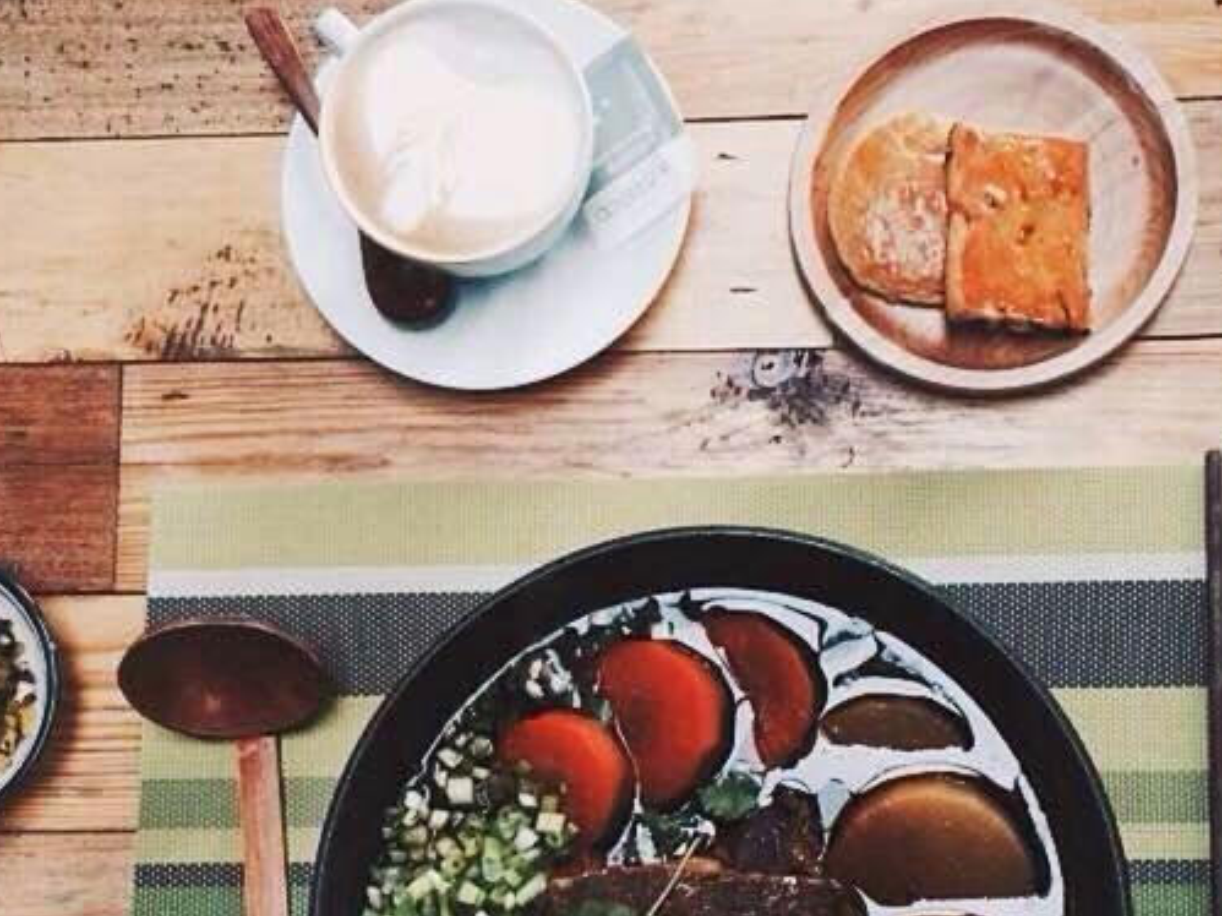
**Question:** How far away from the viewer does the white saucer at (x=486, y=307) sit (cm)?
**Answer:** 93.0 centimeters

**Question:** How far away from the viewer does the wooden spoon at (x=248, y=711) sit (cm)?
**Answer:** 93.0 centimeters

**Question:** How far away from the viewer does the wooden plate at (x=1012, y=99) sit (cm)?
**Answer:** 93.7 centimeters

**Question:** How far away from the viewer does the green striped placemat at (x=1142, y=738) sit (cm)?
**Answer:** 91.6 centimeters

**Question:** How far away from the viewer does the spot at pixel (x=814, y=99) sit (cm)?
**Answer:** 94.9 centimeters

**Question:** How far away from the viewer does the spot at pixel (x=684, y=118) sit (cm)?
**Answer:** 95.1 centimeters

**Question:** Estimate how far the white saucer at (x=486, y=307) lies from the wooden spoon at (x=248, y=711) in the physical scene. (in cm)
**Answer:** 16.4 centimeters

